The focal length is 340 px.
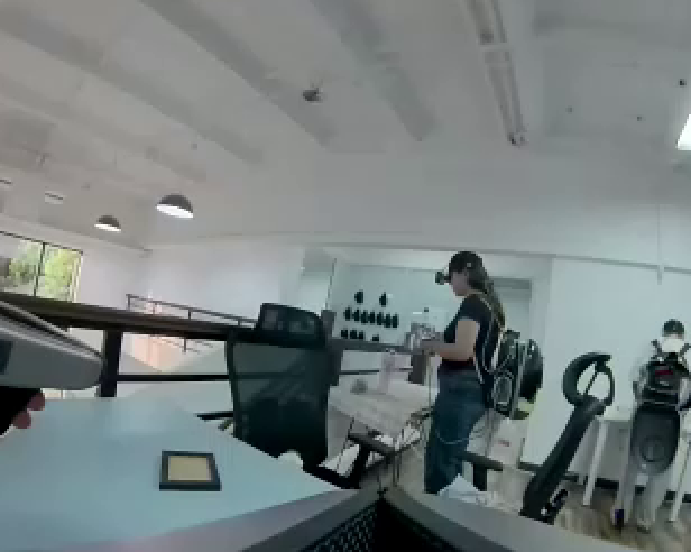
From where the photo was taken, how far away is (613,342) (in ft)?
8.057

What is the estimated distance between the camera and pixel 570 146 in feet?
9.881

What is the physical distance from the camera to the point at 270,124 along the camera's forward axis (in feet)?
14.406

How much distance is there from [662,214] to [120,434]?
13.040 feet

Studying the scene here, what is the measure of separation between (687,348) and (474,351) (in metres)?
1.636

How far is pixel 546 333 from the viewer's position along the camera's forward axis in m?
2.827

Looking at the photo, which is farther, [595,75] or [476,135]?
[476,135]

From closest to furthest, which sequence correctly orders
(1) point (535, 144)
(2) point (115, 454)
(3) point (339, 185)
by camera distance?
(2) point (115, 454)
(1) point (535, 144)
(3) point (339, 185)

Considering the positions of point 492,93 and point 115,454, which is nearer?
point 115,454

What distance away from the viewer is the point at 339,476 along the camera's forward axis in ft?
4.176

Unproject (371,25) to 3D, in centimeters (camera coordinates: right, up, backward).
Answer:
(17.0, 215.4, -262.5)

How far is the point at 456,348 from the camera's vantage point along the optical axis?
1551mm

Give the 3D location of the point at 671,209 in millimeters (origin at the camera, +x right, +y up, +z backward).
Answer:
(2983, 730, -2331)

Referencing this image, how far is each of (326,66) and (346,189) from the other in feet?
5.264

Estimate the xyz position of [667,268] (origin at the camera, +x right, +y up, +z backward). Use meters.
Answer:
(2.859, 0.167, -2.277)

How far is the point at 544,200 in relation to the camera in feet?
10.057

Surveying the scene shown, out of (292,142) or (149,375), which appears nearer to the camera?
(149,375)

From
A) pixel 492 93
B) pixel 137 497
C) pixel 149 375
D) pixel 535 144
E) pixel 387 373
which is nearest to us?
pixel 137 497

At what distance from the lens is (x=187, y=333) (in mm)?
1257

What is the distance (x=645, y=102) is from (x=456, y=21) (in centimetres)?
171.7

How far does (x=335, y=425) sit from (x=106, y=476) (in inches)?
57.86

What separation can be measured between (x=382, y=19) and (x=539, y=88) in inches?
56.99

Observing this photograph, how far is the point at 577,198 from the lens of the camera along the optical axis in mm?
2879
